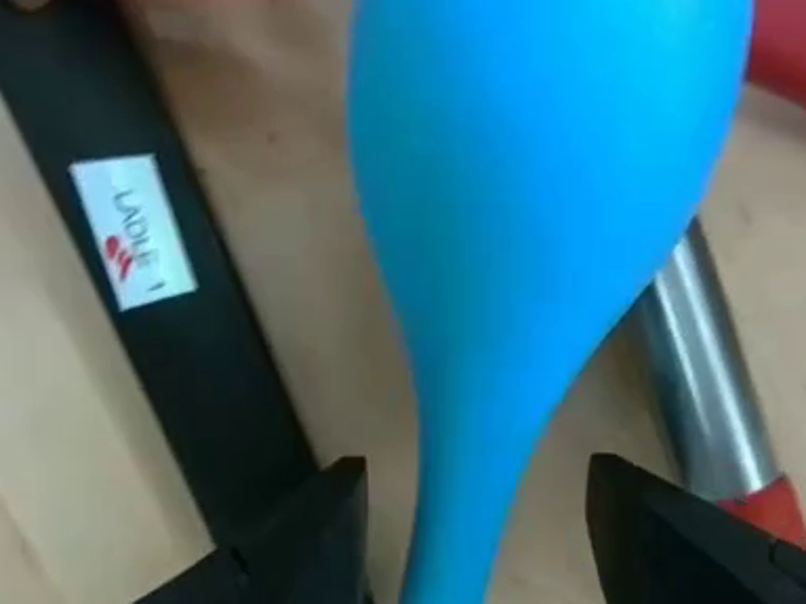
Q1. Cropping away the upper part of the picture bit by bit, which of the blue spoon @ <541, 108> or the metal shaft @ <706, 390> is the last to remain? Answer in JSON.
A1. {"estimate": "the metal shaft"}

Q2. Measuring in pixels up from the bottom edge of the photo, is the blue spoon @ <541, 108> at a lesser height than the metal shaft @ <706, 390>? Answer in JSON.
A2. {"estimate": "no"}

Q3. If someone at the camera is told to take the leftmost of the two, which do they pick, the blue spoon @ <541, 108> or the metal shaft @ <706, 390>? Answer in JSON.
A3. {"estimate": "the blue spoon"}

Q4. Which side of the image centre has room free of the metal shaft @ <706, 390>, left or right? Answer in JSON.
A4. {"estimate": "left"}

